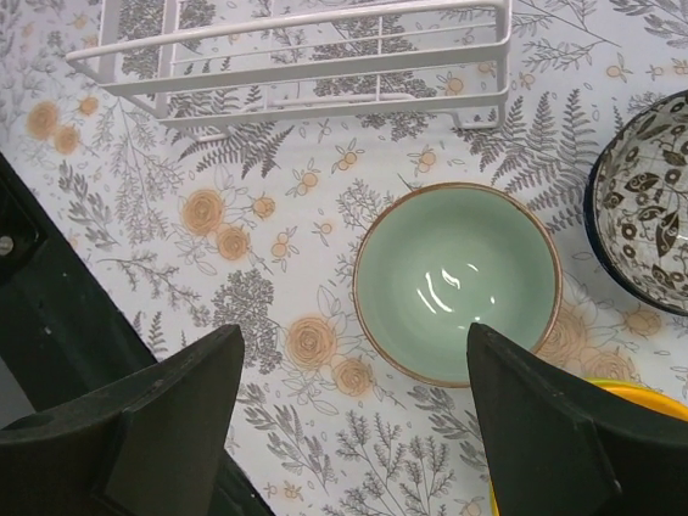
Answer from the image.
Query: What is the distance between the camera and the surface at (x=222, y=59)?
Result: about 427 millimeters
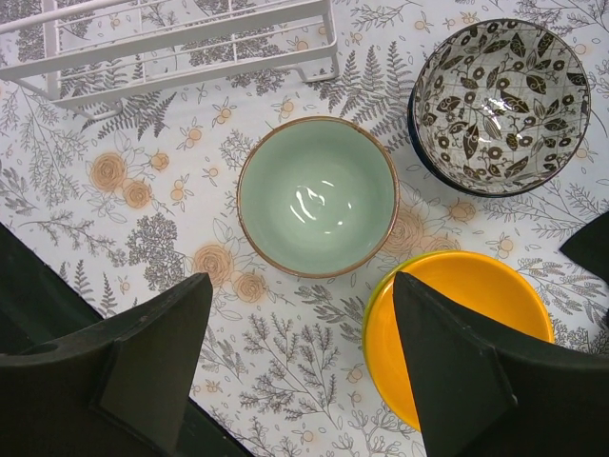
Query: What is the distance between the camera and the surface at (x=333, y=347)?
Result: about 324 millimeters
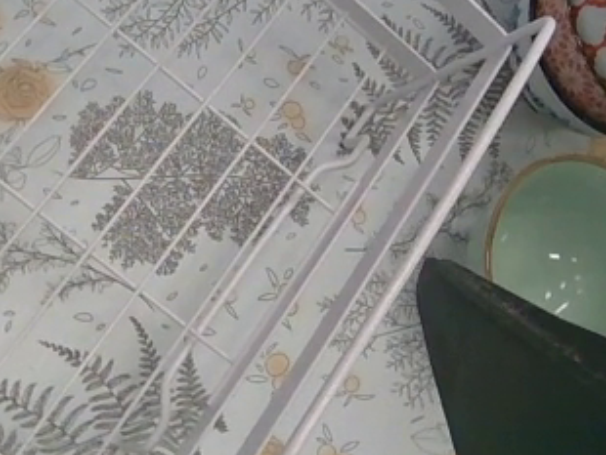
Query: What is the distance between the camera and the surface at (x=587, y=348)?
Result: about 103 millimeters
